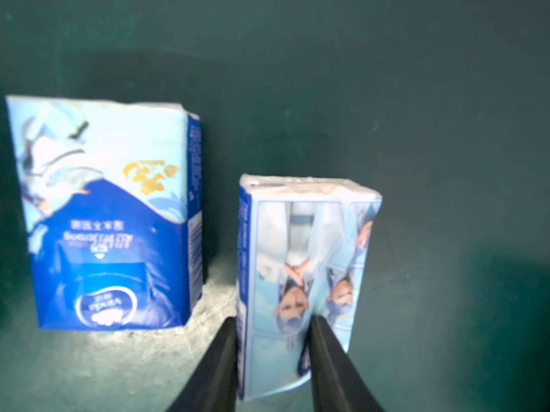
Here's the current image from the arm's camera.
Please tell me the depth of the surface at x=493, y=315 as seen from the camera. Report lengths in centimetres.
13.7 centimetres
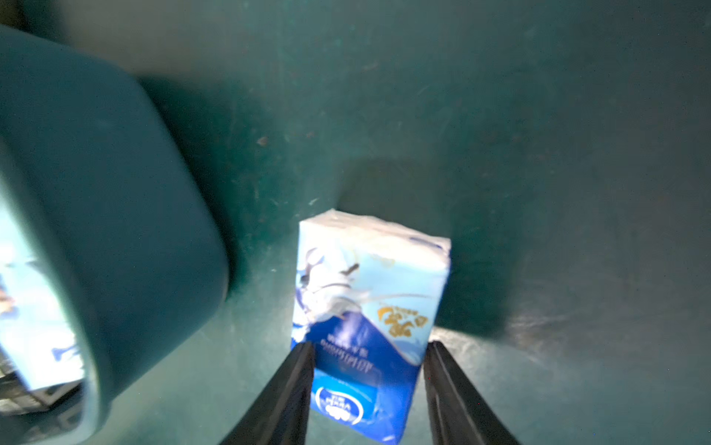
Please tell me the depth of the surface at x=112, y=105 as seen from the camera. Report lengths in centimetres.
10.4 centimetres
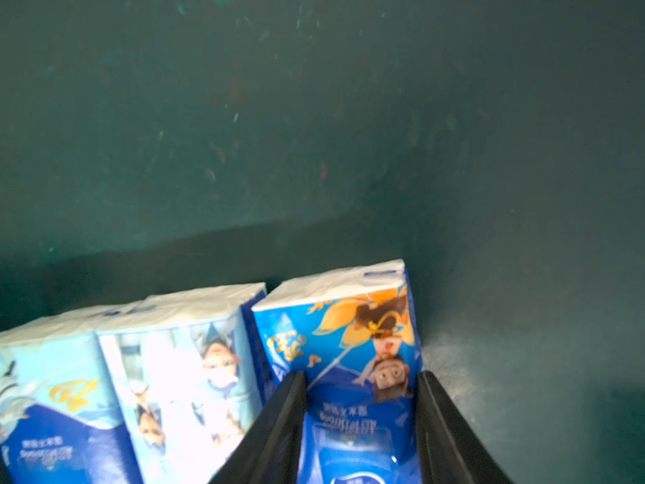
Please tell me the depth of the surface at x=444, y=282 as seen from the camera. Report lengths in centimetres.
10.3 centimetres
